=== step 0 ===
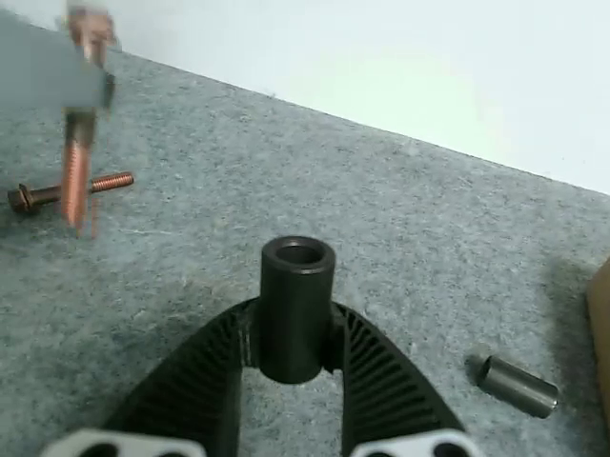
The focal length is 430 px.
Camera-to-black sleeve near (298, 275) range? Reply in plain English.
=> Approximately 9.5 cm.
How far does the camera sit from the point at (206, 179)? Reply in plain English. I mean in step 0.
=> Looks like 33.0 cm.
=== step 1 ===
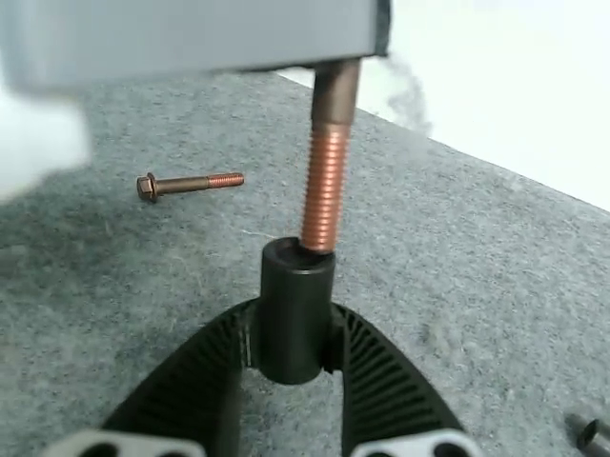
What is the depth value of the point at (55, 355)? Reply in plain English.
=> I'd say 20.0 cm.
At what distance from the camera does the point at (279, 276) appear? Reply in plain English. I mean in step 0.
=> It's about 9.7 cm away.
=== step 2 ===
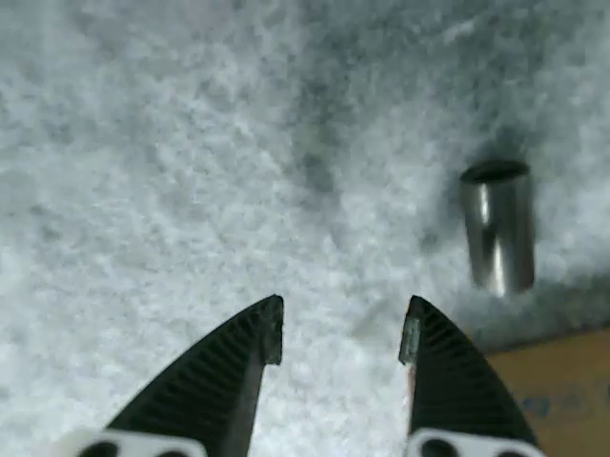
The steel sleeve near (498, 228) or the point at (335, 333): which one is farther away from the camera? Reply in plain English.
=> The more distant is the point at (335, 333).
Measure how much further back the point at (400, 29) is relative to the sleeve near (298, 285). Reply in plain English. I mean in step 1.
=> I'd say 31.6 cm.
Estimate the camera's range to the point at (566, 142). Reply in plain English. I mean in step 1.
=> 39.0 cm.
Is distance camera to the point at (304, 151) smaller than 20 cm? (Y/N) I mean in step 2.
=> Y
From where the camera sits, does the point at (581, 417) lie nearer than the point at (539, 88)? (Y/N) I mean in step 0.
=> Y
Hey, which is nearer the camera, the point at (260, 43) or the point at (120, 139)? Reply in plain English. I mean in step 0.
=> Looks like the point at (120, 139).
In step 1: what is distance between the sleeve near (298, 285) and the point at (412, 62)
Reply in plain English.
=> Just about 38.3 cm.
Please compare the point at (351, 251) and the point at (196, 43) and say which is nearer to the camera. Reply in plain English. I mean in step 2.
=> It looks like the point at (196, 43) is nearer.
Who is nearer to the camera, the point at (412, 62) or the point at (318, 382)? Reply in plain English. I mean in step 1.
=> Going with the point at (318, 382).
